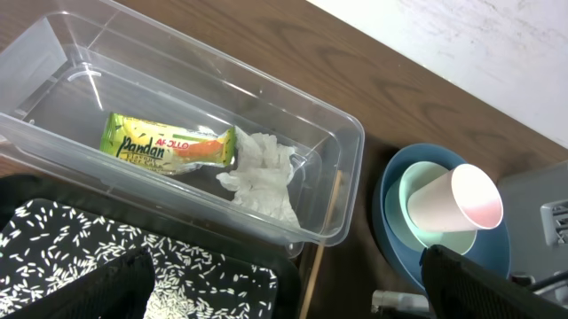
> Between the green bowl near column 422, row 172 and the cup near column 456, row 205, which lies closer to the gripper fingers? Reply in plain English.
The cup is closer.
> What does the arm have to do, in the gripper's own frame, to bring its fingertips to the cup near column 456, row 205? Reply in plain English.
The TCP reaches the cup near column 456, row 205 after a tool-frame translation of 18.3 cm to the right, 10.6 cm down and 18.3 cm forward.
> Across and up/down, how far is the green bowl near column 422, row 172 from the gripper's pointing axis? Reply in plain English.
It's 17.5 cm to the right and 10.4 cm down.
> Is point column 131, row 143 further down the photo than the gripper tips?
No.
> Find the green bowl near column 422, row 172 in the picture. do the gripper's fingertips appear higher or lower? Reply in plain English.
The gripper's fingertips are lower in the picture.
